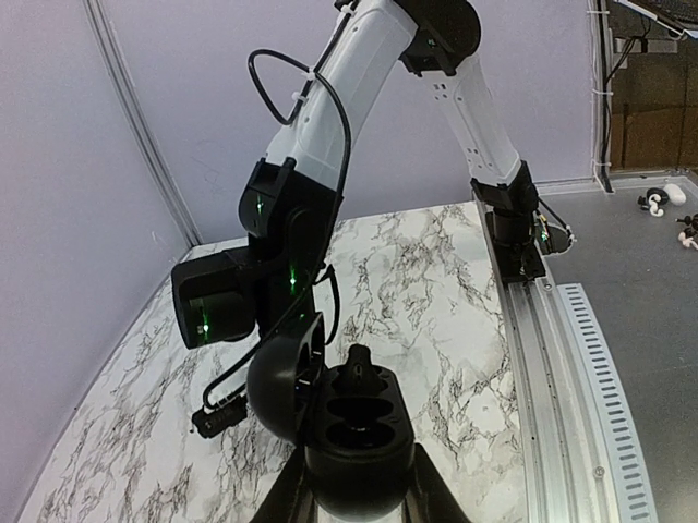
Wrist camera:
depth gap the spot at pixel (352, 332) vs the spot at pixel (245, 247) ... 20 cm
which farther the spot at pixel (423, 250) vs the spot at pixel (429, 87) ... The spot at pixel (423, 250)
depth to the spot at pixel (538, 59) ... 56 cm
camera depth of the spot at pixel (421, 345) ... 46 cm
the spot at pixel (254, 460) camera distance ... 38 cm
